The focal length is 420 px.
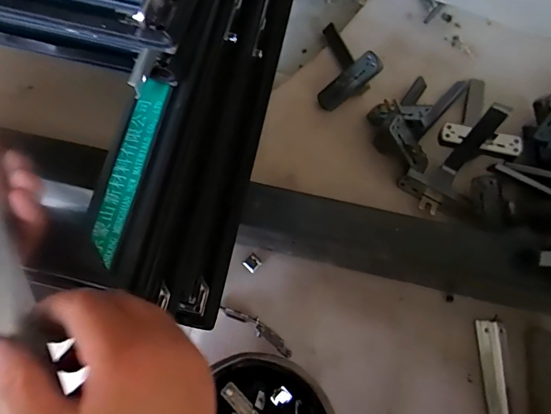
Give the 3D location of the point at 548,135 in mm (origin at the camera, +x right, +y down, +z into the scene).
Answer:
(343, -90, 549)

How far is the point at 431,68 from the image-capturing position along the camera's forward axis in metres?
0.666

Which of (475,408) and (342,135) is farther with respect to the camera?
(342,135)

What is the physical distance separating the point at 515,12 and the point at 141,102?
2.139 ft

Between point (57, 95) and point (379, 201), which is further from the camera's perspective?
point (57, 95)

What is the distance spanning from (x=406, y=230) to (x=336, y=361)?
0.615ft

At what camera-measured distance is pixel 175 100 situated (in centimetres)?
30.3

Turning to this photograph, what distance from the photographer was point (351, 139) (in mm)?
618

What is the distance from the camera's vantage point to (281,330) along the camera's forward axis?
544mm

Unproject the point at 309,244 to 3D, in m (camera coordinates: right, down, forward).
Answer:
(0.040, 0.044, 0.492)

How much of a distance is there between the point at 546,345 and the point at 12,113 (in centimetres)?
83.7

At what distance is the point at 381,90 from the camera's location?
64.3cm

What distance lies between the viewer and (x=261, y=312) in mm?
549

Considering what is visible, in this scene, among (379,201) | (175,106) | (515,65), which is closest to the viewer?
(175,106)

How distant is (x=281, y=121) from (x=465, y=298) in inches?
13.49

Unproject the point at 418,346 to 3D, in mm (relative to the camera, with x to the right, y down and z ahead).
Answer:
(175, 172, 526)

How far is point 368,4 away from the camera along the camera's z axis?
27.38 inches

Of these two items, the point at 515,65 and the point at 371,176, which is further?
the point at 515,65

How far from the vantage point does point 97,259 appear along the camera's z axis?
0.849 feet

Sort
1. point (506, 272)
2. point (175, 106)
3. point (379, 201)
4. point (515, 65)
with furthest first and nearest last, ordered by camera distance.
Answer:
1. point (515, 65)
2. point (379, 201)
3. point (506, 272)
4. point (175, 106)

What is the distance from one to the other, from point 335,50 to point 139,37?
506mm

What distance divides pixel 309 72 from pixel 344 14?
136mm

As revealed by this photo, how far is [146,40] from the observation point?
0.745 feet
